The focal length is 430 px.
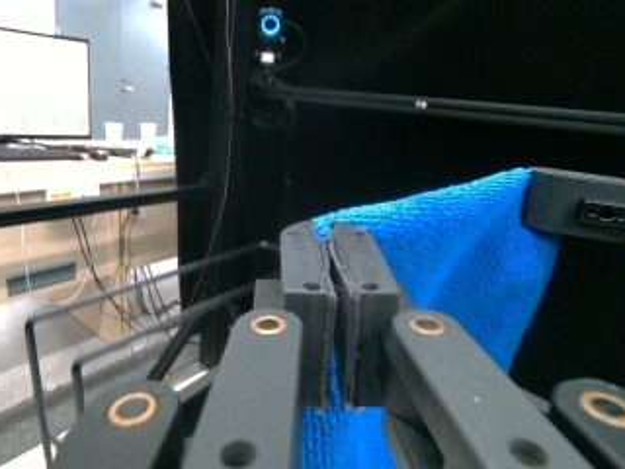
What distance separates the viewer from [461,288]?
18.9cm

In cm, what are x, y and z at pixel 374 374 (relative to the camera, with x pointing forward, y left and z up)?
(8.4, -1.2, -2.7)

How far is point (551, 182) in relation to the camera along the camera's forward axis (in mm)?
180

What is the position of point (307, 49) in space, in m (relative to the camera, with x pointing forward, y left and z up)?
(1.304, 0.018, 0.568)

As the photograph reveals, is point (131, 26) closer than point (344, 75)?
No

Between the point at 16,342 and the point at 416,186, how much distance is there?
1586 mm

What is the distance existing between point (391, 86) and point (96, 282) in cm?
117.1

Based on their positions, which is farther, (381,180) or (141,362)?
(141,362)

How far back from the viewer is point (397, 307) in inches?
3.16

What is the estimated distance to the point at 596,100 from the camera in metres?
0.929

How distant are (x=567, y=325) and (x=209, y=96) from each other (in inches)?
46.60

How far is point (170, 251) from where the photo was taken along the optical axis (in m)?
1.700

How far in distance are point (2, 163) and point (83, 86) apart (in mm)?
471

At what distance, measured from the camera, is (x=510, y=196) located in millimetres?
187

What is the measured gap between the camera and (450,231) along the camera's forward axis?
168 millimetres

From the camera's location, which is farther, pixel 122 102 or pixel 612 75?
pixel 122 102

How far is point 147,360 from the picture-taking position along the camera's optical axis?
160.5cm

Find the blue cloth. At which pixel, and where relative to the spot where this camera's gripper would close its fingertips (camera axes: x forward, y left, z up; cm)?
[452,264], offset (6.4, -5.6, -0.5)
